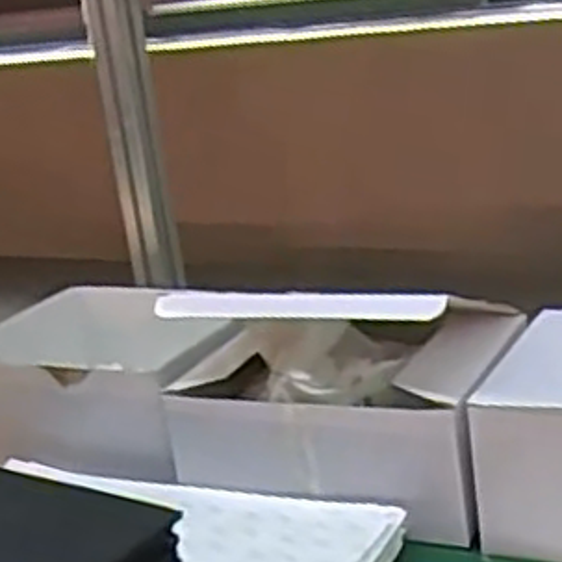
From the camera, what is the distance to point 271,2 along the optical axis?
2.025 metres

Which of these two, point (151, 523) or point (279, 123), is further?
point (279, 123)

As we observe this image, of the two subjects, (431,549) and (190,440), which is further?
(190,440)

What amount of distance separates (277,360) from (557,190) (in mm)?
1212

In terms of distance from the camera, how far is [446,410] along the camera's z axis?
32.16 inches

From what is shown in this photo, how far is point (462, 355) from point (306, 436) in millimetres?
138

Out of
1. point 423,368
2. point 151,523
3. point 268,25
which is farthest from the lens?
point 268,25

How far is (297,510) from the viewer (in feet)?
2.852

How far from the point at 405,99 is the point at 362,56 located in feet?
0.355

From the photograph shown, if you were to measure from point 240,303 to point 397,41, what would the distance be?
1254 millimetres

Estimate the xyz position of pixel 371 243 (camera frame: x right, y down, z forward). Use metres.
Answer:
(0.175, -0.071, 2.228)

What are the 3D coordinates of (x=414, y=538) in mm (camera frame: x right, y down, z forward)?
(97, 187, 841)

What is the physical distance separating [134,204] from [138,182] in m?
0.024

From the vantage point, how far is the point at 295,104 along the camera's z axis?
2.147 metres

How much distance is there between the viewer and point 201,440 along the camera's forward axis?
36.40 inches

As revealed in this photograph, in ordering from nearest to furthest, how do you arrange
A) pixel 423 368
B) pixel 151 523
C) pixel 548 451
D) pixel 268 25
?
pixel 151 523 < pixel 548 451 < pixel 423 368 < pixel 268 25

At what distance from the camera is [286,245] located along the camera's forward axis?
2.272 meters

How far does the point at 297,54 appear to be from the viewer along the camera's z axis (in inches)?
82.18

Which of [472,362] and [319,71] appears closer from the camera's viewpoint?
[472,362]

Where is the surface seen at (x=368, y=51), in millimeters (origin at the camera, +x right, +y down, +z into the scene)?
(155, -410, 2063)

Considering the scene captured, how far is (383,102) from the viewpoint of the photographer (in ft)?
6.898

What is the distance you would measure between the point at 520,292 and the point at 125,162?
1073mm

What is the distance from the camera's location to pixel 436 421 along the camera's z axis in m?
0.817
